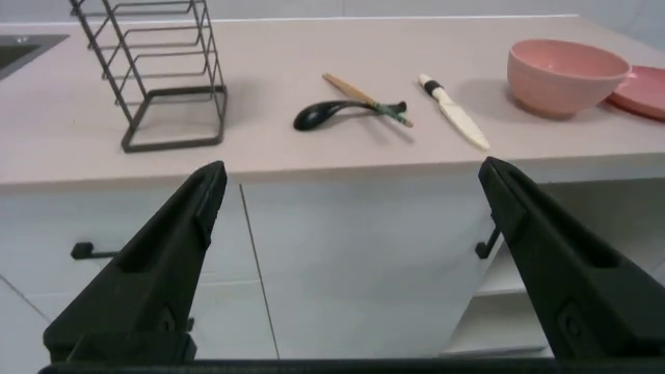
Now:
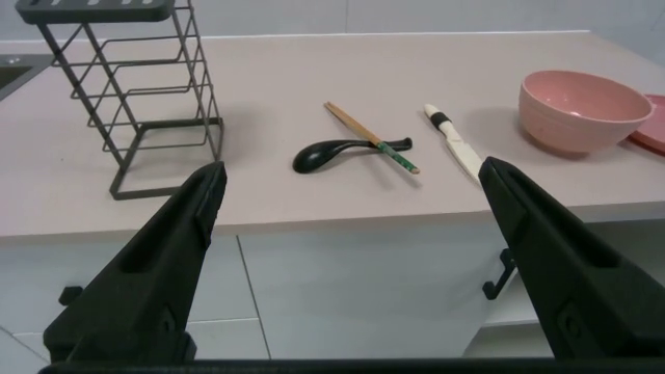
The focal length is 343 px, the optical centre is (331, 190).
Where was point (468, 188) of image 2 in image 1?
[459, 143]
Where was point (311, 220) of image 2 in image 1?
[311, 168]
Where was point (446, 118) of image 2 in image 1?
[438, 85]
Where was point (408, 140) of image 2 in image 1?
[403, 103]
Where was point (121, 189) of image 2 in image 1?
[131, 143]
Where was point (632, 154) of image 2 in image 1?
[614, 116]
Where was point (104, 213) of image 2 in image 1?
[115, 163]
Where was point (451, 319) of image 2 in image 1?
[446, 283]
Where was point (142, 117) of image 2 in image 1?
[151, 86]
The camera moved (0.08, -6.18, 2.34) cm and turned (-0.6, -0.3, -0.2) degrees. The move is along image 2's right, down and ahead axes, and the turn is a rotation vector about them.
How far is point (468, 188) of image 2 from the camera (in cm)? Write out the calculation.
Same point in image 1: (459, 143)
Lens distortion: small
Corrected for the turn = (459, 143) rotated by (0.6, 0.3, 0.2) degrees = (461, 140)
Parallax in y = 140 - 188 = -48 px
Pixels from centre = 140 - 190 = -50 px
Depth = (focal length * move down - pixels from centre * move ahead) / parallax = (343 * (-6.18) - (-50) * 2.34) / (-48) = (-2119.74 - (-117)) / (-48) = -2002.74 / (-48) = 41.7 cm
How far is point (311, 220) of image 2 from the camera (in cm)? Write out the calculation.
Same point in image 1: (311, 168)
Lens distortion: small
Corrected for the turn = (311, 168) rotated by (0.6, 0.3, 0.2) degrees = (313, 164)
Parallax in y = 164 - 220 = -56 px
Pixels from centre = 164 - 190 = -26 px
Depth = (focal length * move down - pixels from centre * move ahead) / parallax = (343 * (-6.18) - (-26) * 2.34) / (-56) = (-2119.74 - (-60.84)) / (-56) = -2058.9 / (-56) = 36.8 cm
